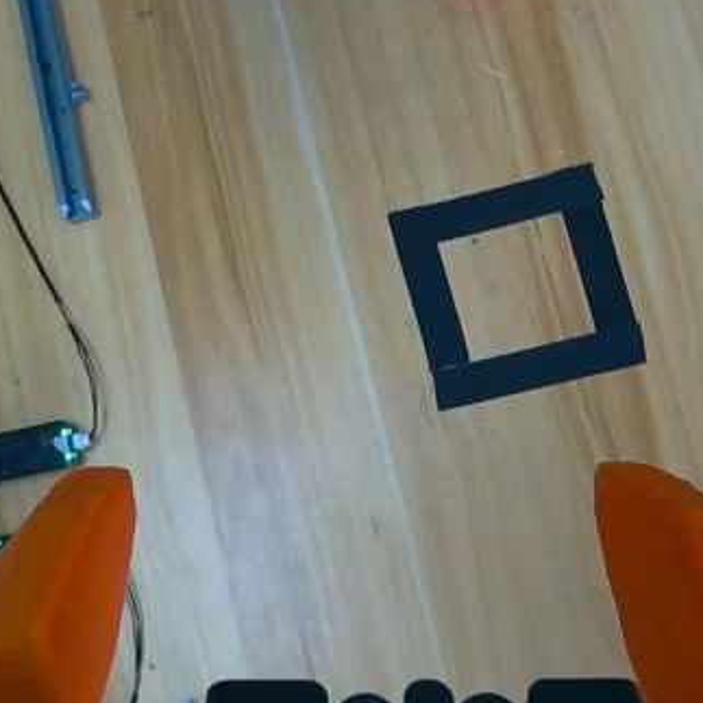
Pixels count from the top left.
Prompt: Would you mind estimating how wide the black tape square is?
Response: about 10.1 centimeters

